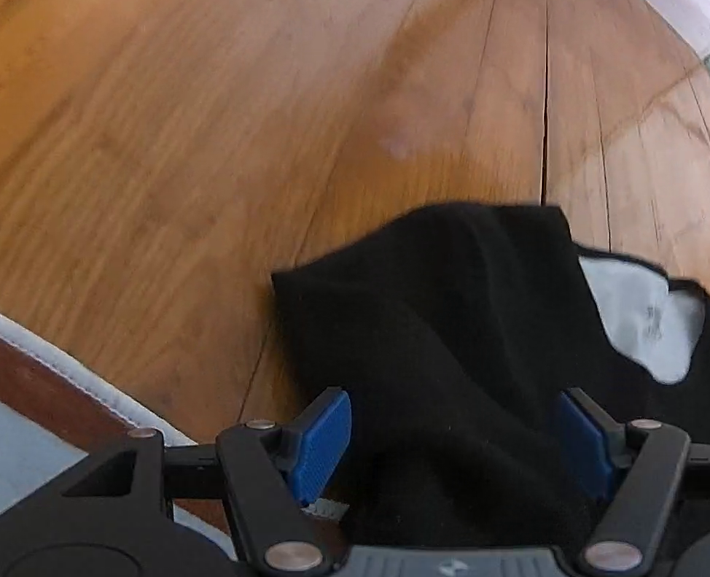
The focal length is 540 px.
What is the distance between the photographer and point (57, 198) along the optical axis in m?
0.207

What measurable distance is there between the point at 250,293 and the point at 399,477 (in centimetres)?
9.8

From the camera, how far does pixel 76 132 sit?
22.3cm

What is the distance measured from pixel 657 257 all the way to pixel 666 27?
762mm

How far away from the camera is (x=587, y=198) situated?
1.321 ft

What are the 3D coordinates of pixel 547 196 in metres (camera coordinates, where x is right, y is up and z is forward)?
(0.137, 0.067, 0.373)

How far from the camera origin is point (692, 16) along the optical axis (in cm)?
83.8

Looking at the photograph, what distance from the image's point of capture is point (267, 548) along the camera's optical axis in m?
0.067

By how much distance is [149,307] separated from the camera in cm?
20.9

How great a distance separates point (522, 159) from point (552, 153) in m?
0.045

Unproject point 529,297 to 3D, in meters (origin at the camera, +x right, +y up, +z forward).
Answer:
(0.102, -0.005, 0.310)

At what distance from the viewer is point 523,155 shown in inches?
15.08

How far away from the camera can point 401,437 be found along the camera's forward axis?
0.204m

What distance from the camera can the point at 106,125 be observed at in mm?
233

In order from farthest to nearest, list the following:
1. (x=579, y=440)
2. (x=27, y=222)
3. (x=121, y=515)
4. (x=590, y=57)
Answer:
(x=590, y=57)
(x=27, y=222)
(x=579, y=440)
(x=121, y=515)

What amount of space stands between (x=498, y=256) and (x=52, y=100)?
0.838ft

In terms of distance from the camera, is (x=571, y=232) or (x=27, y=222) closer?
(x=27, y=222)

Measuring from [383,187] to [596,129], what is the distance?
28.7cm

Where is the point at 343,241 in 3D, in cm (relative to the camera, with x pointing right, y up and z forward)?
(-0.6, 2.3, 26.9)

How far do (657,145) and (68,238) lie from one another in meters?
0.590

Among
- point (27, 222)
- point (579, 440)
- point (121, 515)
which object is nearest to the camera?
point (121, 515)

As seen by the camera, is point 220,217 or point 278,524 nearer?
point 278,524

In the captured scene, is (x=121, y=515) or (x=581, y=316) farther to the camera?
(x=581, y=316)
